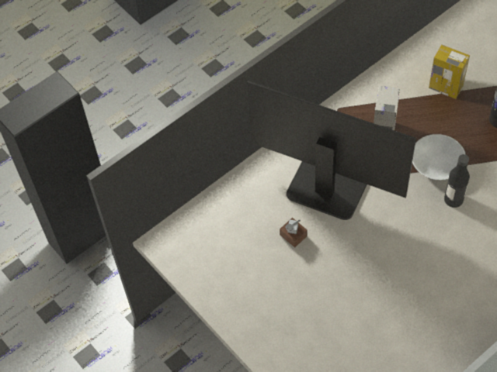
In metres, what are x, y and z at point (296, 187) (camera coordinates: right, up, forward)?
(0.148, -0.004, 3.275)

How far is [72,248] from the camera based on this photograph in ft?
13.36

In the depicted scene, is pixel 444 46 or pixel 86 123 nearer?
pixel 444 46

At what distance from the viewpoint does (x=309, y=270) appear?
3134mm

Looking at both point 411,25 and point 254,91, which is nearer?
point 254,91

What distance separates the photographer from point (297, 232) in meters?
3.16

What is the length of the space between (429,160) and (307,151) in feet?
1.42

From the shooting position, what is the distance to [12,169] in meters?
4.37

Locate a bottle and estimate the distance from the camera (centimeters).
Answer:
[457,183], 310.6 centimeters

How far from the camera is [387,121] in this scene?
10.634ft

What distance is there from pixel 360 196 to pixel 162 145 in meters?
0.63

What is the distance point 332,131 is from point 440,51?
57.2 centimetres

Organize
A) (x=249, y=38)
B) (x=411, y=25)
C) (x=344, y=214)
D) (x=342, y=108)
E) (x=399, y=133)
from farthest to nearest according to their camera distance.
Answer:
(x=249, y=38) > (x=411, y=25) > (x=342, y=108) > (x=344, y=214) > (x=399, y=133)

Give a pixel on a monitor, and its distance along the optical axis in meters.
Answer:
(331, 149), 3.022 meters

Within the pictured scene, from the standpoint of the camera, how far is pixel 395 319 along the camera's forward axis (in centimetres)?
304.0

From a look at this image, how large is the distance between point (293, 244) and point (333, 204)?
0.19 m

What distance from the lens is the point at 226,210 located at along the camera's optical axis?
3254mm

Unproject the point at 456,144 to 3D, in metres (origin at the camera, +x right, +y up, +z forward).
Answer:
(0.651, 0.130, 3.304)

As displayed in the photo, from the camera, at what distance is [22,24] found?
477.8 cm
